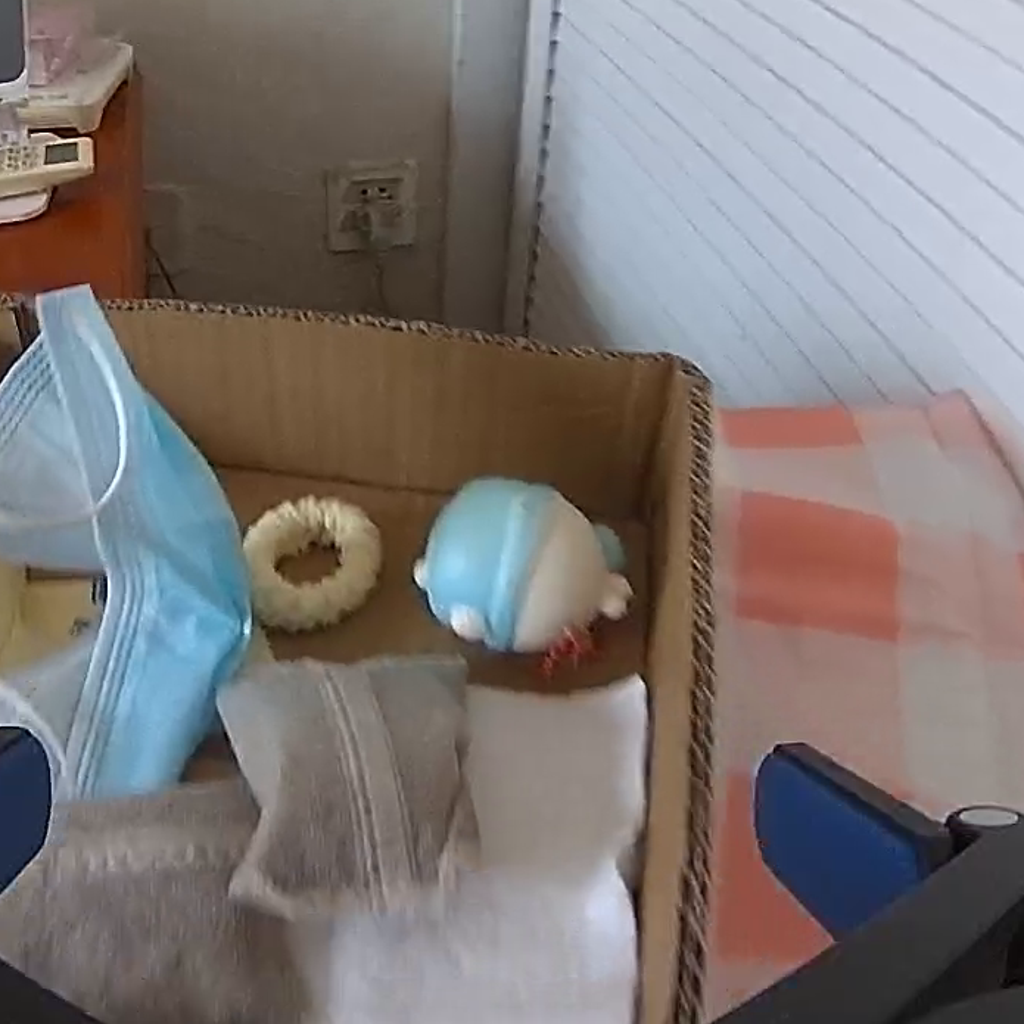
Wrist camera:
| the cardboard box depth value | 0.34 meters |
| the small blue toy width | 0.05 meters |
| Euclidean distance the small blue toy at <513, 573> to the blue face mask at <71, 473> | 0.11 meters |
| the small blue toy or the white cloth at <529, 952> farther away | the small blue toy |
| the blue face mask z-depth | 0.25 meters |
